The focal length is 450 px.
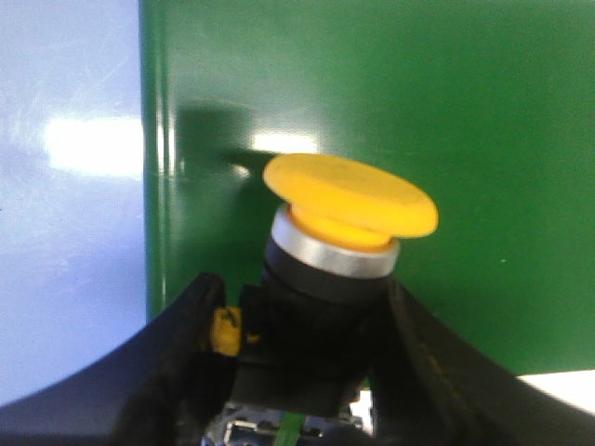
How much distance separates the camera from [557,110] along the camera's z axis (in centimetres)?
18.1

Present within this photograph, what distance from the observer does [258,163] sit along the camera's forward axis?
16.2 centimetres

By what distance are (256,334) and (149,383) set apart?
0.042 metres

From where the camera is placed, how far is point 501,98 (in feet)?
0.578

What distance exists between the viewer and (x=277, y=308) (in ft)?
0.354

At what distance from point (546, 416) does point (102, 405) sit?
6.1 centimetres

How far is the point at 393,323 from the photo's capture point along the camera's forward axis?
0.099 meters

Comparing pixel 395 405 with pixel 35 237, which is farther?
pixel 35 237

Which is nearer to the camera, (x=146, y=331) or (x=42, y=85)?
(x=146, y=331)

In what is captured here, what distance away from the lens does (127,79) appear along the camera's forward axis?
0.172 metres

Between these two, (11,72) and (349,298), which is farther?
(11,72)

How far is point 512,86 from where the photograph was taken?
176 millimetres

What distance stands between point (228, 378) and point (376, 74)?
0.374 feet

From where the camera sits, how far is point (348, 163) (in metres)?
0.126

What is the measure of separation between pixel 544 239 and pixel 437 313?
54 millimetres

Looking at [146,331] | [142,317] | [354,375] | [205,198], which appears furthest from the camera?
[142,317]

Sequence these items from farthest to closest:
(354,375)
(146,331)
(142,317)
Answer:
(142,317)
(354,375)
(146,331)

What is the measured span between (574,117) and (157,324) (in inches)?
6.89

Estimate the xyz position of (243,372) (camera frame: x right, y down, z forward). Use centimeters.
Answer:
(-1.3, 4.0, 10.7)

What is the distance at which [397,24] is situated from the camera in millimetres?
165

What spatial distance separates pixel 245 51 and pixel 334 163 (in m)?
0.060

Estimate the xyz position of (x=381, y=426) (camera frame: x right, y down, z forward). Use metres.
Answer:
(0.019, 0.050, 0.103)

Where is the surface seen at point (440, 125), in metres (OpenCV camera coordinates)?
(0.054, -0.029, 0.173)
